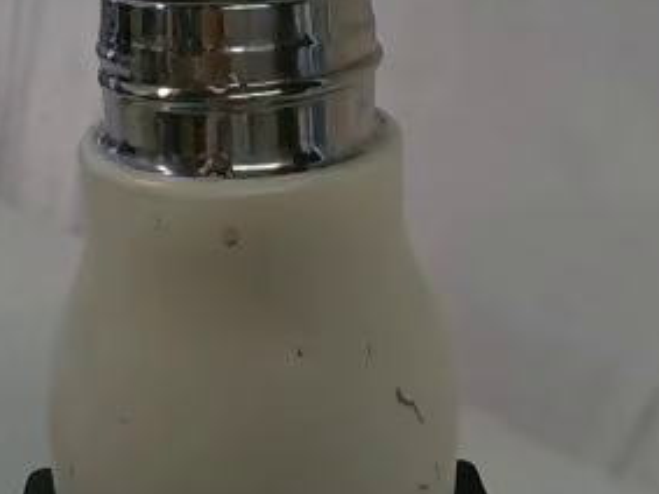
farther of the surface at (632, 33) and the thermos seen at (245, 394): surface at (632, 33)
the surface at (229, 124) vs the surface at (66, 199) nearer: surface at (229, 124)
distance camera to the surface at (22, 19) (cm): 70.3
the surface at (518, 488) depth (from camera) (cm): 47.0
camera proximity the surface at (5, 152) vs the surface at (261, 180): surface at (261, 180)
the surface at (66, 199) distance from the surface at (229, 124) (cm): 62.7
